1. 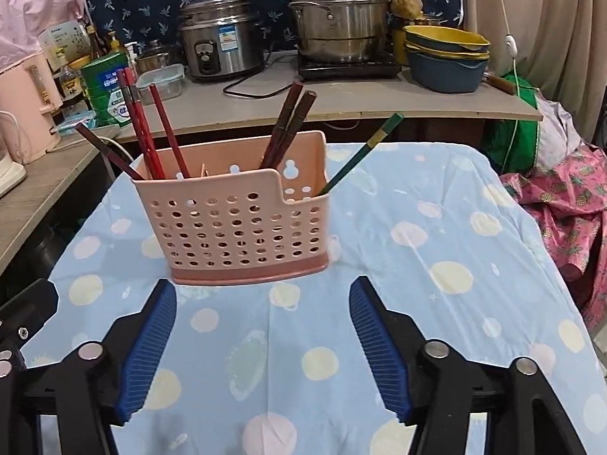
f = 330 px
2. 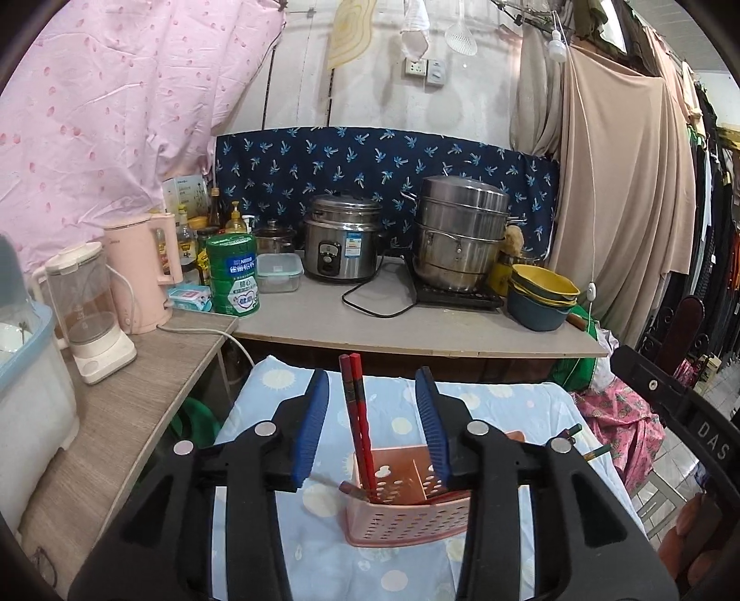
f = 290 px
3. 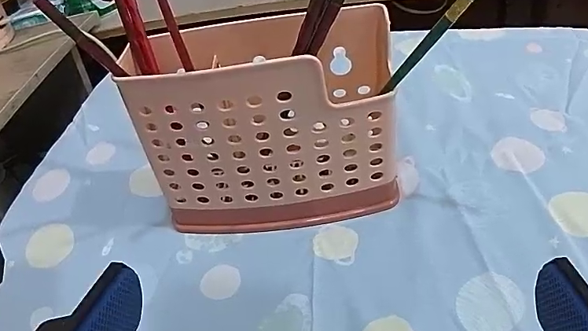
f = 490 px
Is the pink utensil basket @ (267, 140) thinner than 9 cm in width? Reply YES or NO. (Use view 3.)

NO

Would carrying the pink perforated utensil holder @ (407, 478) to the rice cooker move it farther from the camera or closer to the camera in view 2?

farther

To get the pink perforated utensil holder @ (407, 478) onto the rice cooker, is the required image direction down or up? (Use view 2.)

up

